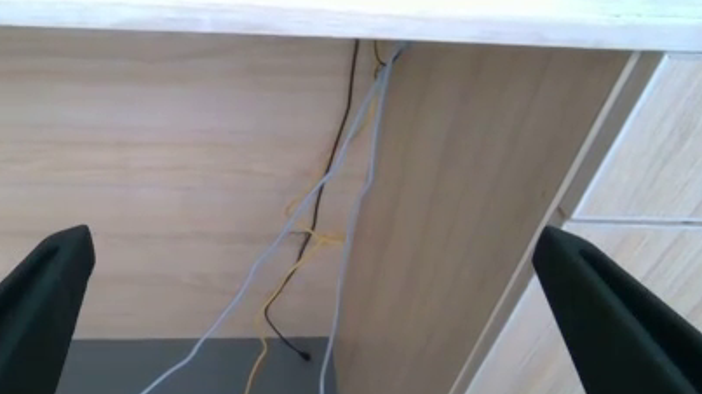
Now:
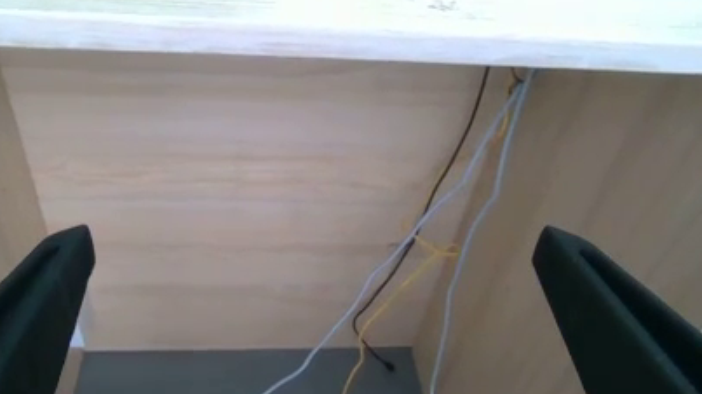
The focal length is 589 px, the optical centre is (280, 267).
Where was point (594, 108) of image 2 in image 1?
[430, 90]
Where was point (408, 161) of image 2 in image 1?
[291, 147]
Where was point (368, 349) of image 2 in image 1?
[279, 339]
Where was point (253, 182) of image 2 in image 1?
[138, 169]
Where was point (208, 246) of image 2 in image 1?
[105, 234]
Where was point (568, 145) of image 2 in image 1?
[415, 128]
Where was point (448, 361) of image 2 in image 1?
[349, 351]
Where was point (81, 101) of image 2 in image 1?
out of view
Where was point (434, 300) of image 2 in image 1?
[342, 290]
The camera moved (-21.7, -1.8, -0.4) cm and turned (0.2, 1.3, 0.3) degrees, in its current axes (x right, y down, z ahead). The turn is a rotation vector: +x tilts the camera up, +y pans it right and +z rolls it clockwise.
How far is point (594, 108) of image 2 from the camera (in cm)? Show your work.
Same point in image 1: (430, 90)
Lens distortion: small
Corrected for the turn = (430, 90) rotated by (-0.2, -1.3, -0.3) degrees = (415, 92)
Shift in x = 415 - 594 = -179 px
Pixels from centre = 415 - 280 = 135 px
Depth = (focal length * move right - pixels from centre * move ahead) / shift = (589 * (-21.7) - 135 * (-0.4)) / (-179) = (-12781.3 - (-54)) / (-179) = -12727.3 / (-179) = 71.1 cm
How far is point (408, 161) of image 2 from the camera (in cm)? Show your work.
Same point in image 1: (291, 147)
Lens distortion: small
Corrected for the turn = (291, 147) rotated by (-0.2, -1.3, -0.3) degrees = (277, 149)
Shift in x = 277 - 408 = -131 px
Pixels from centre = 277 - 280 = -3 px
Depth = (focal length * move right - pixels from centre * move ahead) / shift = (589 * (-21.7) - (-3) * (-0.4)) / (-131) = (-12781.3 - 1.2) / (-131) = -12782.5 / (-131) = 97.6 cm
